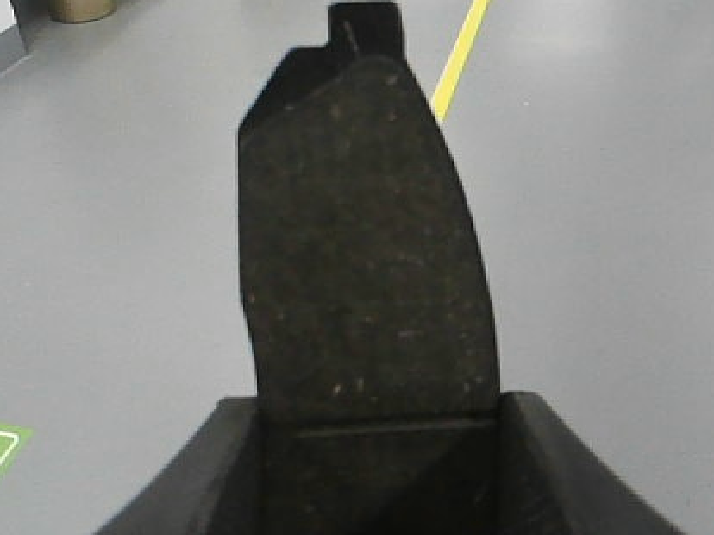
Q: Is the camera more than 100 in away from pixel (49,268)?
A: No
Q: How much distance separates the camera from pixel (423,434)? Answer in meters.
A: 0.117 m
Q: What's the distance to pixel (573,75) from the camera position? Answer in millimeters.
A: 2610 mm
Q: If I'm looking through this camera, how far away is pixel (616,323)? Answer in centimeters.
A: 167.7 cm
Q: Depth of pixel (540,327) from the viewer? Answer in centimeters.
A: 168.1 cm
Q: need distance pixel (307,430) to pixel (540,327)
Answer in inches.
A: 63.3 in
